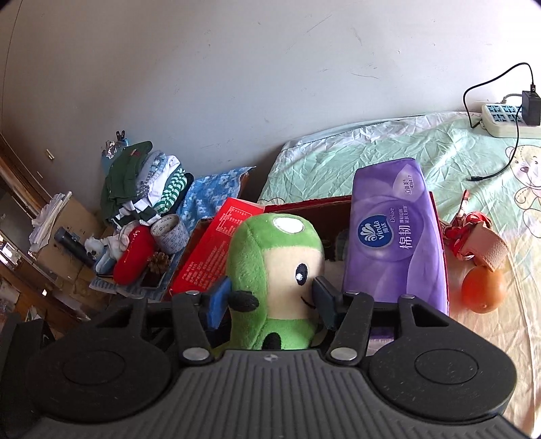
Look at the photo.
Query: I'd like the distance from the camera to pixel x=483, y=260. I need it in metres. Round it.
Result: About 0.17 m.
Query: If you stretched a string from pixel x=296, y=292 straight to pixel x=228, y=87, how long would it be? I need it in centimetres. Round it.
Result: ~58 cm
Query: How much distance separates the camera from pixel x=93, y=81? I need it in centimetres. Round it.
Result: It's roughly 61 cm from the lens.
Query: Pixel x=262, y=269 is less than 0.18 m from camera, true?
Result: Yes.
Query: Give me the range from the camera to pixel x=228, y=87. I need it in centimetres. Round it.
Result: Close to 56 cm.
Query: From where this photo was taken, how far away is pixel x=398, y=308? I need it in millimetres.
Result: It's about 77 mm away.
